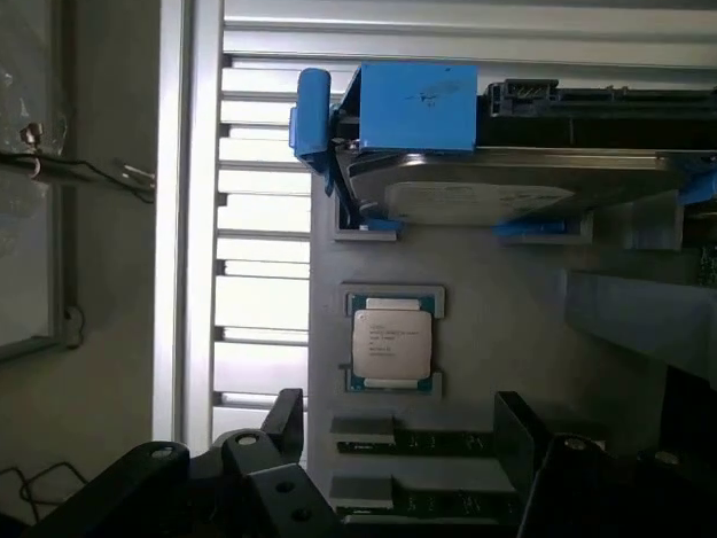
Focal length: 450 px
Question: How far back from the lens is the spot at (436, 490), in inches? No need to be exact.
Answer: 10 inches

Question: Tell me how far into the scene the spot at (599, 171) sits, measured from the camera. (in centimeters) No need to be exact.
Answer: 11 centimeters

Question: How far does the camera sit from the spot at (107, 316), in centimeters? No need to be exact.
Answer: 111 centimeters

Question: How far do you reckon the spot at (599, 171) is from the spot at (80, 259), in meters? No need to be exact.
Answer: 1.25 meters

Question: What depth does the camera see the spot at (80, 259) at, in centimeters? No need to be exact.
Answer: 111 centimeters

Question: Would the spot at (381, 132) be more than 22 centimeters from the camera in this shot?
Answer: no

